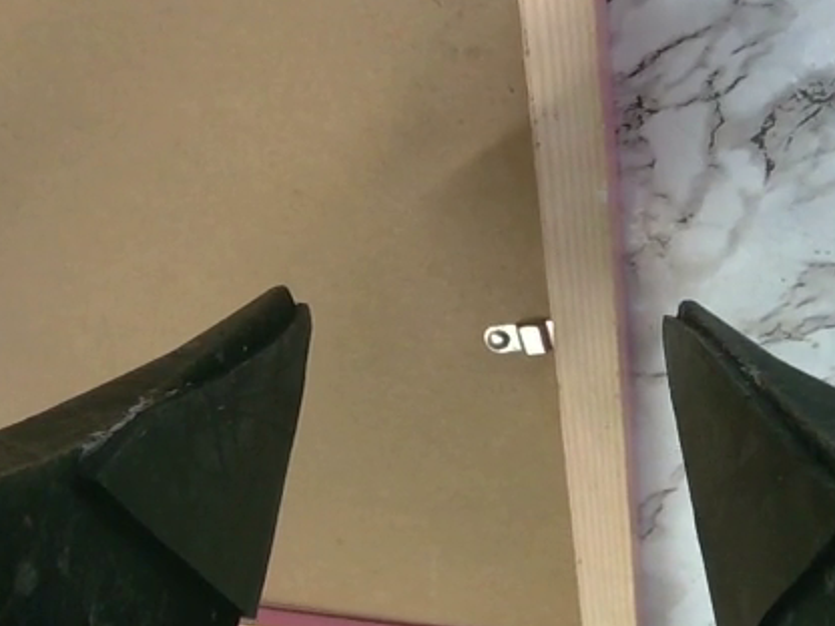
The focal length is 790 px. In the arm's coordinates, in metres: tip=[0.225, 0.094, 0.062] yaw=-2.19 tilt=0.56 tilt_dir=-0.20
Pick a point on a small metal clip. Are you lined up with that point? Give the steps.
Small metal clip: pixel (528, 336)
Where the gripper would land: (532, 245)
Gap right in the picture ≈ -0.001 m
Gap up in the picture ≈ -0.024 m
Picture right, in the arm's axes = (cos(yaw), sin(yaw)) = (cos(-2.19), sin(-2.19)) = (-0.580, -0.814)
Picture up, in the arm's axes = (-sin(yaw), cos(yaw)) = (0.814, -0.580)
Move = gap right · picture right + gap up · picture up = -0.001 · (-0.580, -0.814) + (-0.024) · (0.814, -0.580) = (-0.019, 0.015) m
Target = tip + move = (0.225, 0.094) + (-0.019, 0.015) = (0.206, 0.109) m
Distance to move = √((-0.019)² + 0.015²) = 0.024 m
Lined up (within 0.02 m)? 0.024 ≥ 0.02, so no
